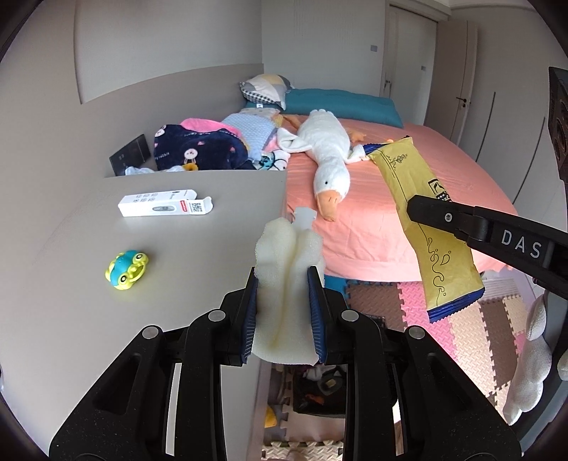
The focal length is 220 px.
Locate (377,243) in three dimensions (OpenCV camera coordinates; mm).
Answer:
(383, 73, 851)

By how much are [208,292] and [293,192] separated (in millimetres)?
643

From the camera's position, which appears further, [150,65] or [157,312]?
[150,65]

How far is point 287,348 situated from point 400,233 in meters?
0.860

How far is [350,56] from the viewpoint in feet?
6.790

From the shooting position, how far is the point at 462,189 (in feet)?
2.949

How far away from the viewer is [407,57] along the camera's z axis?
102.74 inches

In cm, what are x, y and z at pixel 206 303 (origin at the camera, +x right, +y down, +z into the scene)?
(-8.0, 7.9, 20.2)

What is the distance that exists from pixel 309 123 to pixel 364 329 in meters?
1.134

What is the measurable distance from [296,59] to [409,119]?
2.601 m

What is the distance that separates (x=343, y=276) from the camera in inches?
39.13

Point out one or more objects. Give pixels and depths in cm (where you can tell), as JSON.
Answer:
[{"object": "dark bin", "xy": [319, 393], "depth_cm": 64.1}, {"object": "grey desk", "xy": [71, 230]}]

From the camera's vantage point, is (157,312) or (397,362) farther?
(157,312)

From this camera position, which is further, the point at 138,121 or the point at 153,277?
the point at 138,121

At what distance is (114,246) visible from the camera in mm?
254

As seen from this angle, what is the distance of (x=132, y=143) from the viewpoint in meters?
0.516

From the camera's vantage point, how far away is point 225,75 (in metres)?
1.179

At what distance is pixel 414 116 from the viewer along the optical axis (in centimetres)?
335.2
